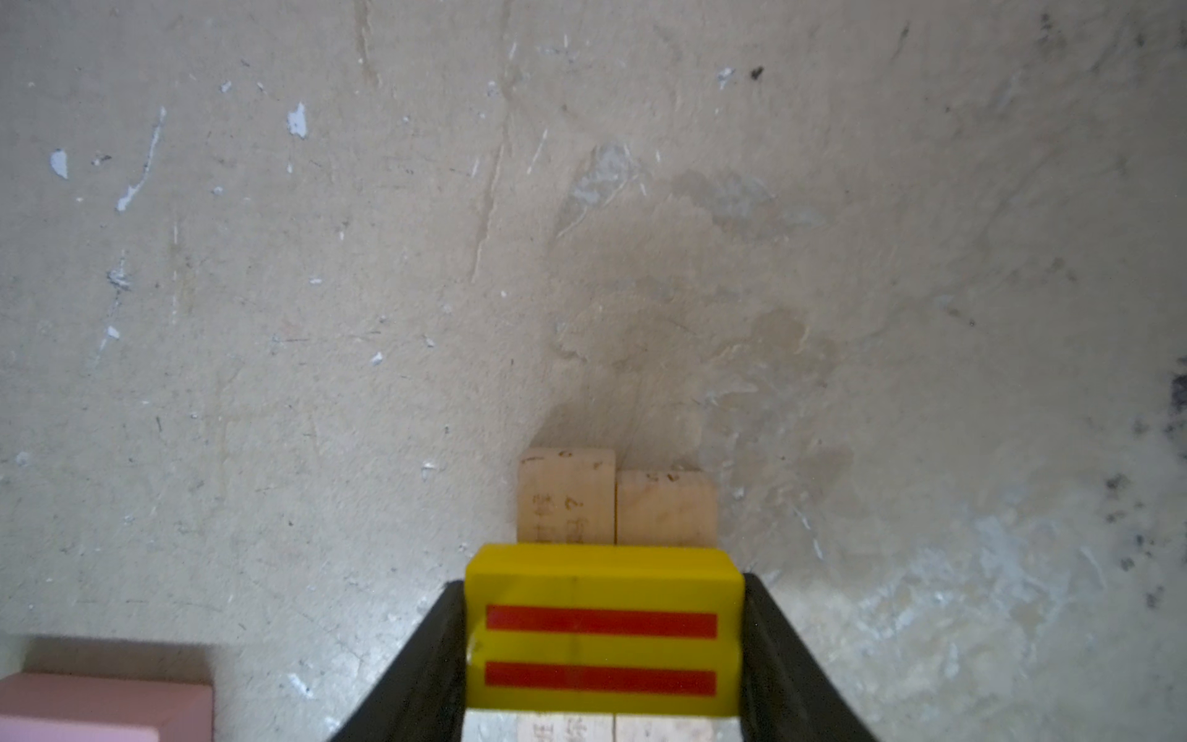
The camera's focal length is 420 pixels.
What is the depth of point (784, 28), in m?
0.113
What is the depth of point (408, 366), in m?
0.118
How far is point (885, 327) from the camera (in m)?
0.114
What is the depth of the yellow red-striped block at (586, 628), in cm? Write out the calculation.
True span ≈ 5.5 cm
Opposite edges: (467, 625), (740, 632)
Span in pixels = sqrt((740 - 467)^2 + (632 - 625)^2) = 273 px
Depth = focal length * true span / span in pixels = 420 * 5.5 / 273 = 8.5 cm
